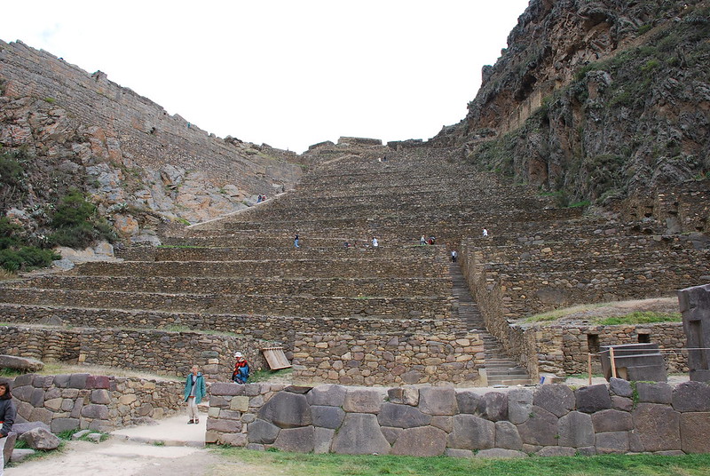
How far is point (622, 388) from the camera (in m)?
6.63
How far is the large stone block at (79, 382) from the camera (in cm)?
903.1
